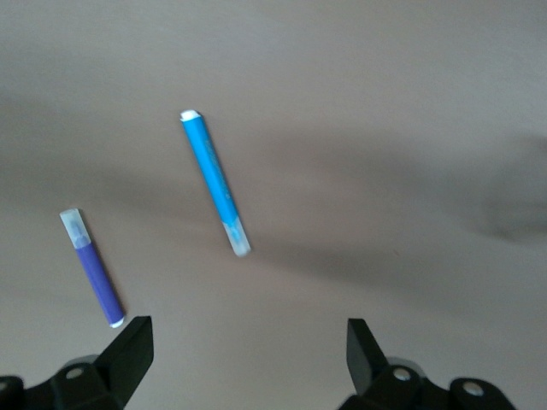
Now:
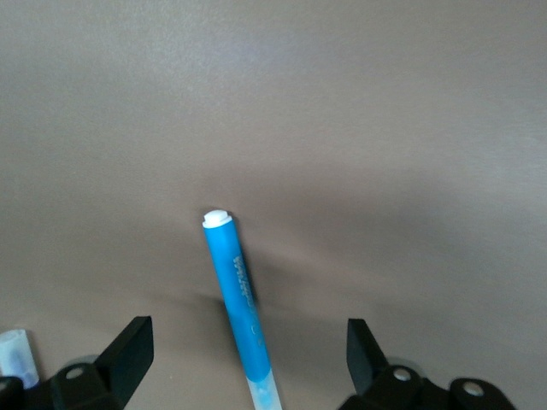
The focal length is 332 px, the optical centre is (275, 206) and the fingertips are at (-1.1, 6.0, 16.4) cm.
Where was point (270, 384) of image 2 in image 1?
[238, 226]
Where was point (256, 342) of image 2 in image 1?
[225, 197]
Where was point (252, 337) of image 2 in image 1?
[222, 194]
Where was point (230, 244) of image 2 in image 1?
[200, 131]
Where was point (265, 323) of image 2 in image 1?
[231, 186]
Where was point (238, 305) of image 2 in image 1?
[210, 170]
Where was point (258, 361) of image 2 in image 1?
[228, 209]
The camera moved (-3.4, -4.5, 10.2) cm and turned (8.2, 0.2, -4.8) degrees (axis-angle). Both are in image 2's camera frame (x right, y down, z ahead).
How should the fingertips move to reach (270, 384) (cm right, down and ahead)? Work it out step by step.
In image 1: (238, 226)
Lens distortion: small
Corrected for the turn = (238, 226) rotated by (-8.2, -0.2, 4.8) degrees = (233, 271)
Shift in y = 271 - 384 = -113 px
Pixels from centre = 271 - 206 = 65 px
Depth = (focal length * move down - pixels from centre * move ahead) / shift = (332 * (-4.5) - 65 * 10.2) / (-113) = (-1494 - 663) / (-113) = -2157 / (-113) = 19.1 cm
Right of the camera = (x - centre x) * depth / focal length = (270 - 275) * 19.1 / 332 = -0.3 cm
Down from the camera = (y - centre y) * depth / focal length = (384 - 206) * 19.1 / 332 = 10.2 cm
From the fingertips = (right, down, depth) - fingertips = (-0.3, 10.2, 19.1) - (-1.1, 6.0, 16.4) = (0.8, 4.2, 2.7) cm
If I closed now, would that point be between the fingertips? no
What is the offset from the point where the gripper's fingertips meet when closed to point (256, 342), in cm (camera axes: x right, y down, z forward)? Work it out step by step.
In image 1: (225, 197)
Lens distortion: small
Corrected for the turn = (225, 197) rotated by (-8.2, -0.2, 4.8) degrees = (222, 240)
Shift in y = 240 - 342 = -102 px
Pixels from centre = 240 - 206 = 34 px
Depth = (focal length * move down - pixels from centre * move ahead) / shift = (332 * (-4.5) - 34 * 10.2) / (-102) = (-1494 - 346.8) / (-102) = -1840.8 / (-102) = 18.0 cm
Right of the camera = (x - centre x) * depth / focal length = (256 - 275) * 18.0 / 332 = -1.0 cm
Down from the camera = (y - centre y) * depth / focal length = (342 - 206) * 18.0 / 332 = 7.4 cm
From the fingertips = (right, down, depth) - fingertips = (-1.0, 7.4, 18.0) - (-1.1, 6.0, 16.4) = (0.1, 1.4, 1.6) cm
If I closed now, would that point be between the fingertips? maybe
